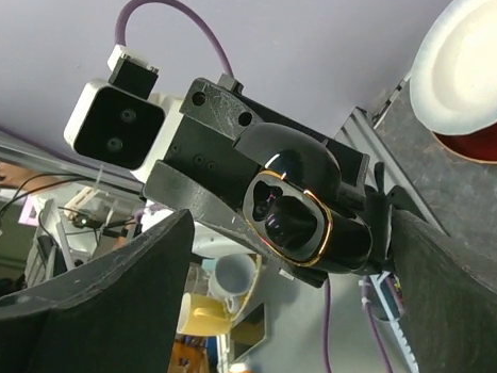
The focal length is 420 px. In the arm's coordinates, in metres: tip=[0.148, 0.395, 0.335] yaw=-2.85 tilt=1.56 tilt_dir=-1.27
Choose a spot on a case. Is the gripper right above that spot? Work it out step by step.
Case: pixel (348, 240)
Going straight down, the gripper lands at: (292, 218)
Error right in the picture ~ 0.018 m
Error up in the picture ~ -0.015 m
Picture right, in the arm's axes = (cos(yaw), sin(yaw)) = (cos(-2.85), sin(-2.85)) = (-0.958, -0.287)
Picture up, in the arm's axes = (-sin(yaw), cos(yaw)) = (0.287, -0.958)
Move = error right * picture right + error up * picture up = 0.018 * (-0.958, -0.287) + (-0.015) * (0.287, -0.958) = (-0.022, 0.009) m
New position = tip + move = (0.148, 0.395) + (-0.022, 0.009) = (0.126, 0.404) m
Length of the move = sqrt((-0.022)**2 + 0.009**2) = 0.024 m
Lined up (within 0.02 m)? 0.024 >= 0.02, so no
